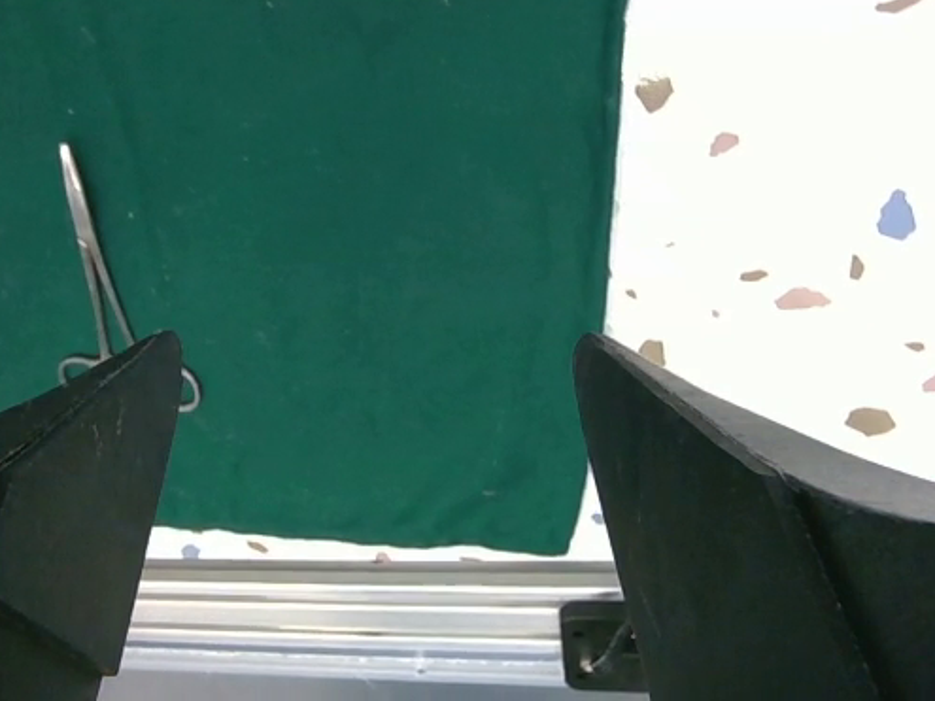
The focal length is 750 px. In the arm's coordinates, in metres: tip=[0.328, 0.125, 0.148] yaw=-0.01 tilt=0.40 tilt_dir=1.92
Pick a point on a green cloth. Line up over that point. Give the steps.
Green cloth: at (316, 29)
Spot straight below the gripper: (436, 129)
Offset right in the picture ≈ -0.042 m
Offset up in the picture ≈ 0.035 m
Picture right, in the arm's axes = (cos(yaw), sin(yaw)) = (cos(-0.01), sin(-0.01)) = (1.000, -0.010)
Picture up, in the arm's axes = (-sin(yaw), cos(yaw)) = (0.010, 1.000)
Move = offset right · picture right + offset up · picture up = -0.042 · (1.000, -0.010) + 0.035 · (0.010, 1.000) = (-0.042, 0.035) m
Target = tip + move = (0.328, 0.125) + (-0.042, 0.035) = (0.286, 0.160) m
Length of the move = √((-0.042)² + 0.035²) = 0.055 m
Lined up to begin with (within 0.02 m)? 0.055 ≥ 0.02, so no
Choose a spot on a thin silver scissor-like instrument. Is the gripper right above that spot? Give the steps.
Thin silver scissor-like instrument: at (101, 290)
Spot straight below the gripper: (436, 129)
Offset right in the picture ≈ -0.143 m
Offset up in the picture ≈ -0.078 m
Picture right, in the arm's axes = (cos(yaw), sin(yaw)) = (cos(-0.01), sin(-0.01)) = (1.000, -0.010)
Picture up, in the arm's axes = (-sin(yaw), cos(yaw)) = (0.010, 1.000)
Move = offset right · picture right + offset up · picture up = -0.143 · (1.000, -0.010) + (-0.078) · (0.010, 1.000) = (-0.144, -0.077) m
Target = tip + move = (0.328, 0.125) + (-0.144, -0.077) = (0.184, 0.048) m
Length of the move = √((-0.144)² + (-0.077)²) = 0.163 m
Lined up (within 0.02 m)? 0.163 ≥ 0.02, so no
